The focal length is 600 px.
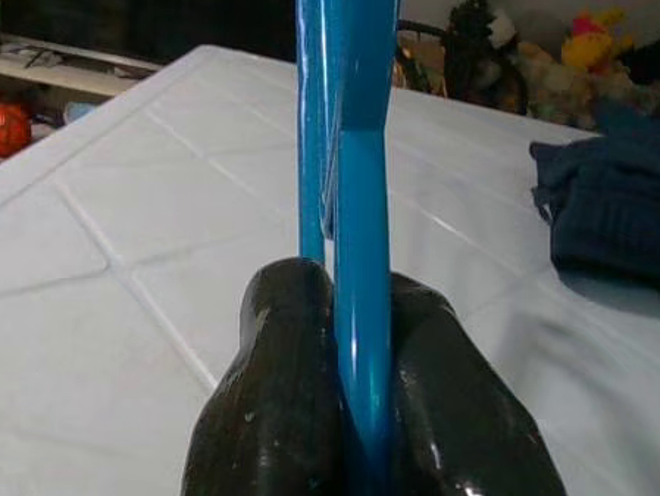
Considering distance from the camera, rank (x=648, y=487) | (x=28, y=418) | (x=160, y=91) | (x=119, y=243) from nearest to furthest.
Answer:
1. (x=28, y=418)
2. (x=648, y=487)
3. (x=119, y=243)
4. (x=160, y=91)

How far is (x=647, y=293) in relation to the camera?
1.242ft

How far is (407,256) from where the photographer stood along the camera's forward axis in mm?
346

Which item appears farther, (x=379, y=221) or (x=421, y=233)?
(x=421, y=233)

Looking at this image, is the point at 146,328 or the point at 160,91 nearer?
the point at 146,328

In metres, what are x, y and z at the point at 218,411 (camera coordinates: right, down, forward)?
(-0.012, 0.017, 0.062)

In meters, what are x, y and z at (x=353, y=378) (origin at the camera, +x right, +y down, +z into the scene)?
(0.003, 0.014, 0.066)

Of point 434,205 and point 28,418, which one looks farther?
point 434,205

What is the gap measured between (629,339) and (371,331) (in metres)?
0.30

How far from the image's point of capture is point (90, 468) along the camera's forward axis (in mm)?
162

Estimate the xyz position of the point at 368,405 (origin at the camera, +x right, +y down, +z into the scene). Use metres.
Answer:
(0.004, 0.017, 0.065)

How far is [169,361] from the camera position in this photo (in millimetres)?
213

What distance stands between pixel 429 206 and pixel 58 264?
0.26 meters

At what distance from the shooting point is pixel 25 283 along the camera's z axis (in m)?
0.23

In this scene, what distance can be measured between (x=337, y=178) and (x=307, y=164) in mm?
56

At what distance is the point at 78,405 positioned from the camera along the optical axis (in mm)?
181

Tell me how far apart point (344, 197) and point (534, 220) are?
1.338ft

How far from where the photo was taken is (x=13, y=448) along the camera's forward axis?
0.16 m

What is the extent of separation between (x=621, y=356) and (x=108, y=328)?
244 millimetres

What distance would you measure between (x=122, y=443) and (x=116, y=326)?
59mm

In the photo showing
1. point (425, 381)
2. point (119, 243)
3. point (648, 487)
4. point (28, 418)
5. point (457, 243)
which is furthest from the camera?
point (457, 243)

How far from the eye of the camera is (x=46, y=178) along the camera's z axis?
1.024ft

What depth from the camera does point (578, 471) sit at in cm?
22.0
